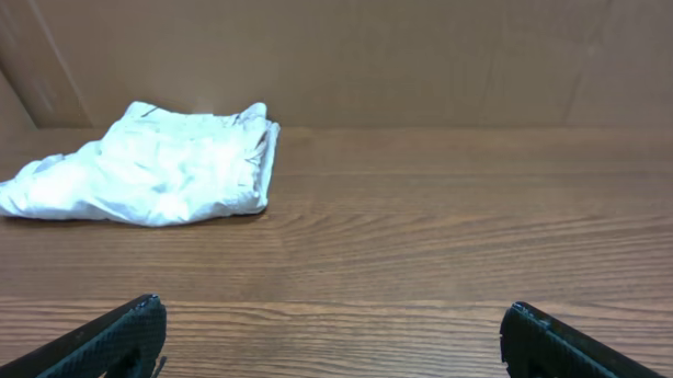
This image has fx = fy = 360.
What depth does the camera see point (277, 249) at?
Point (277, 249) sits about 0.350 meters away.
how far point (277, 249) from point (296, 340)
Close to 0.104 meters.
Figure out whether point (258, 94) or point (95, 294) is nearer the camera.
The nearer one is point (95, 294).
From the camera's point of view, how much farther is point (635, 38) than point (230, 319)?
It's 0.236 meters farther away.
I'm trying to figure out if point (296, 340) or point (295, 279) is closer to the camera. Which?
Point (296, 340) is closest.
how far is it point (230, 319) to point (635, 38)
They're about 0.659 meters apart.
